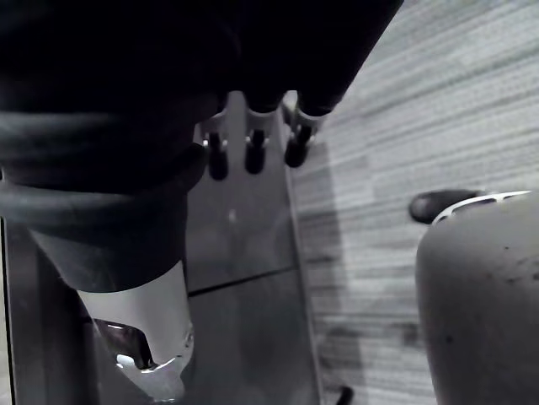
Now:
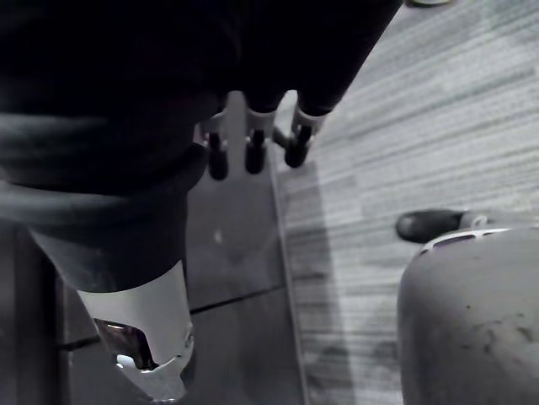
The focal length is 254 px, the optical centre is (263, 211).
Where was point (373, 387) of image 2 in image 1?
[383, 367]
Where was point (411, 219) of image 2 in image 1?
[425, 200]
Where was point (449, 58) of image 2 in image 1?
[468, 31]
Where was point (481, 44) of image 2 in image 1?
[501, 16]
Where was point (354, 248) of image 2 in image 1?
[365, 230]
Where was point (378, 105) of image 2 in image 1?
[393, 82]
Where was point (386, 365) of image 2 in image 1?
[396, 346]
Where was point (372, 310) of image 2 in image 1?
[383, 291]
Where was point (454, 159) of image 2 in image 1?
[472, 137]
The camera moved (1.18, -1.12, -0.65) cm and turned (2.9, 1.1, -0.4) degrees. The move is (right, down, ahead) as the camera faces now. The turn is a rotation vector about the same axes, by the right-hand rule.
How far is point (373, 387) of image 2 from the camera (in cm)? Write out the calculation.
Same point in image 1: (383, 367)
Lens distortion: small
Without the rotation = (383, 367) rotated by (-2.9, -1.1, 0.4) degrees = (380, 385)
Parallax in x = 380 − 373 = 7 px, too small to triangulate
Depth by eye ≈ 54.9 cm
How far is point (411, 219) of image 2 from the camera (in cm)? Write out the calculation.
Same point in image 1: (425, 200)
Lens distortion: small
Without the rotation = (425, 200) rotated by (-2.9, -1.1, 0.4) degrees = (418, 214)
Parallax in x = 418 − 411 = 7 px, too small to triangulate
Depth by eye ≈ 53.1 cm
